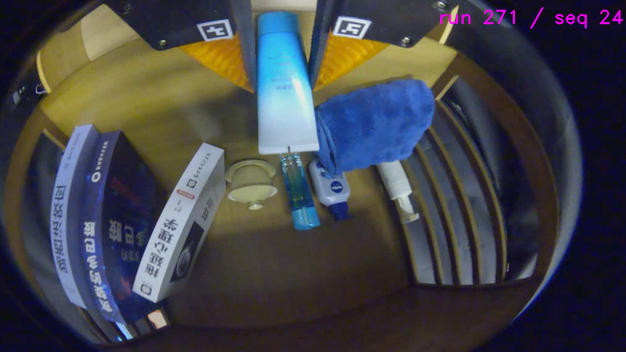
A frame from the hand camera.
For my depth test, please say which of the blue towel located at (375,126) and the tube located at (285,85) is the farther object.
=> The blue towel
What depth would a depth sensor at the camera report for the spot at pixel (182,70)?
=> 127 mm
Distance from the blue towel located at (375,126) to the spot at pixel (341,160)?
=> 65 mm
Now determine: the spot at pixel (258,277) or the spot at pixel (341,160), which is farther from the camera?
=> The spot at pixel (258,277)
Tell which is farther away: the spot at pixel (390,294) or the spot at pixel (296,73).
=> The spot at pixel (390,294)
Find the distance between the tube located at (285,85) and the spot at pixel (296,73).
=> 12 mm
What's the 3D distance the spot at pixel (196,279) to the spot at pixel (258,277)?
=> 127 mm
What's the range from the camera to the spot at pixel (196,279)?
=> 297 mm
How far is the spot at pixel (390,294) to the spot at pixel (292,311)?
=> 211 mm
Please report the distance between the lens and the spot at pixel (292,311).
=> 304 mm
